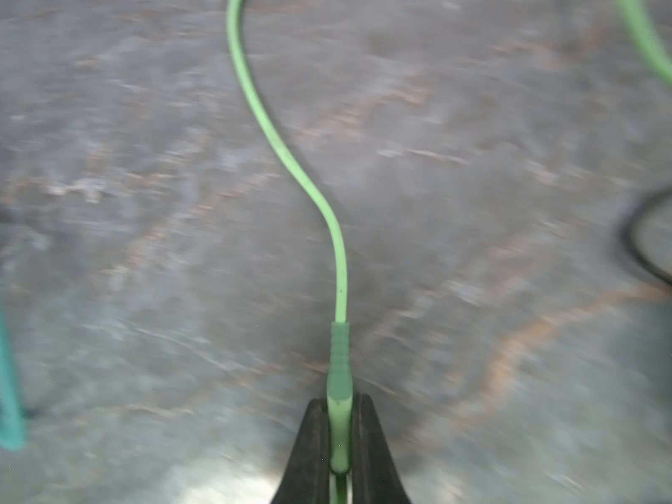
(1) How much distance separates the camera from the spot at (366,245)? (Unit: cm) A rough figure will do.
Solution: About 10 cm from the camera.
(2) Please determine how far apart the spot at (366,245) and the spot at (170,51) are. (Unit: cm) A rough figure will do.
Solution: 10 cm or so.
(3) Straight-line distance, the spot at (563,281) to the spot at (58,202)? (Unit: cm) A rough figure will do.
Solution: About 19 cm apart.
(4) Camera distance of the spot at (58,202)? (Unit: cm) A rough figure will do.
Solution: It's about 11 cm away.
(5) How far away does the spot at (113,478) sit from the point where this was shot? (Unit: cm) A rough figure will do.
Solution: Approximately 10 cm.
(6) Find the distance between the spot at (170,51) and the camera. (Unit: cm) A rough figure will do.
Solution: 11 cm.
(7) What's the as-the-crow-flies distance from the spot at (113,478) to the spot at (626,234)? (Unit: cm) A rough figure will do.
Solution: 20 cm or so.
